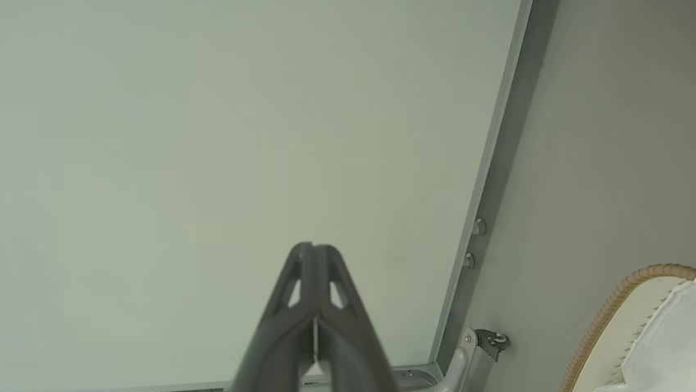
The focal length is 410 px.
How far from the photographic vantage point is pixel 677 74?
513 millimetres

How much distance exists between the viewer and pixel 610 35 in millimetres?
608

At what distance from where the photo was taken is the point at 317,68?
0.651 meters

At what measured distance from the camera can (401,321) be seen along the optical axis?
3.072 ft

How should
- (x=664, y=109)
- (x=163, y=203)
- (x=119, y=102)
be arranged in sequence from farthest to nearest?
1. (x=163, y=203)
2. (x=119, y=102)
3. (x=664, y=109)

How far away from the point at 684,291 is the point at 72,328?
0.996 metres

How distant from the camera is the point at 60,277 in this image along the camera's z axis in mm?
723

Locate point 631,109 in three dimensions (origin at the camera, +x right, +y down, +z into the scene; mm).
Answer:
(371, -112, 575)

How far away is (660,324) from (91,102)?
31.05 inches

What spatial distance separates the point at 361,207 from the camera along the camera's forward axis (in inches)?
30.67

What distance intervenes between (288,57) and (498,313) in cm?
65.3

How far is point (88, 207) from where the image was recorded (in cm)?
67.2

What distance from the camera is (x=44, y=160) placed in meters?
0.622

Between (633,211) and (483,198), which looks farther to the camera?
(483,198)

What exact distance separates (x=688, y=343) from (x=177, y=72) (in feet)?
2.362

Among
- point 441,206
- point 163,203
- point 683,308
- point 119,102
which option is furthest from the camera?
point 441,206

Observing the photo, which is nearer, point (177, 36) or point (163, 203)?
point (177, 36)

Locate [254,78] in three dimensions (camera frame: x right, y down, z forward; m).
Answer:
(-0.149, -0.186, 0.640)

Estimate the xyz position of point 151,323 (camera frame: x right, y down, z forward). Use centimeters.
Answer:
(-42.1, 27.4, 81.2)

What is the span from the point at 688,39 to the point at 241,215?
669 mm

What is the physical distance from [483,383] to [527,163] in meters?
0.497

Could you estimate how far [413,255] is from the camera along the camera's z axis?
0.854 metres

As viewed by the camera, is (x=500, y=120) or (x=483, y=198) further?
(x=483, y=198)
